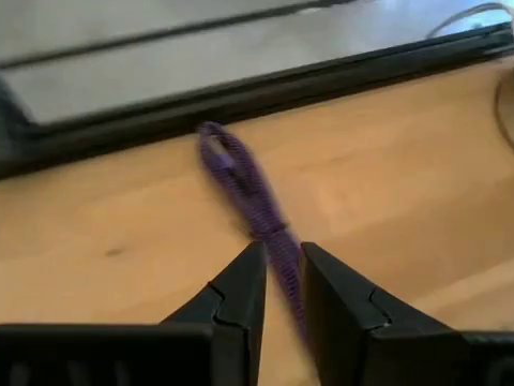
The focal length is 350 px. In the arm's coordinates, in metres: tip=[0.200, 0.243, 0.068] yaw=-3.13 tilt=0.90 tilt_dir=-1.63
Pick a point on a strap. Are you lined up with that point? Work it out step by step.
Strap: at (243, 187)
Spot straight below the gripper: (253, 315)
Gap right in the picture ≈ -0.007 m
Gap up in the picture ≈ 0.074 m
Picture right, in the arm's axes = (cos(yaw), sin(yaw)) = (cos(-3.13), sin(-3.13)) = (-1.000, -0.012)
Picture up, in the arm's axes = (-sin(yaw), cos(yaw)) = (0.012, -1.000)
Move = gap right · picture right + gap up · picture up = -0.007 · (-1.000, -0.012) + 0.074 · (0.012, -1.000) = (0.008, -0.074) m
New position = tip + move = (0.200, 0.243) + (0.008, -0.074) = (0.208, 0.169) m
Length of the move = √(0.008² + (-0.074)²) = 0.074 m
Lined up (within 0.02 m)? 0.074 ≥ 0.02, so no
